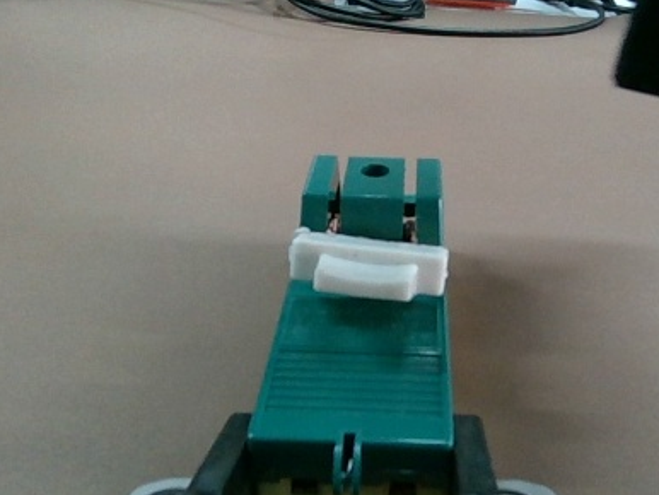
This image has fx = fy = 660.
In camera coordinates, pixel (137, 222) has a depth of 10.7 inches.
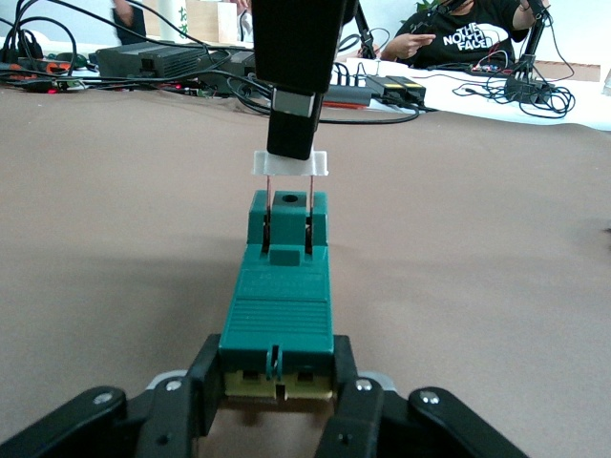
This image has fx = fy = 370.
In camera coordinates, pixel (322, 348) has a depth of 5.4 inches.
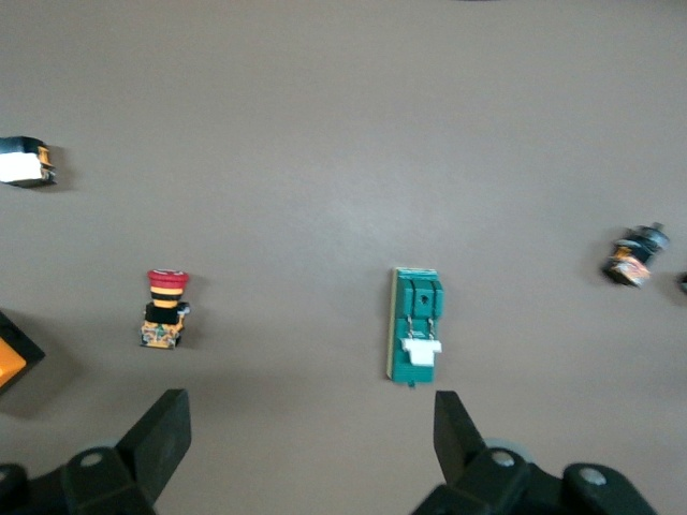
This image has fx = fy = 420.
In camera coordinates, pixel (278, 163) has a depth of 17.2 inches.
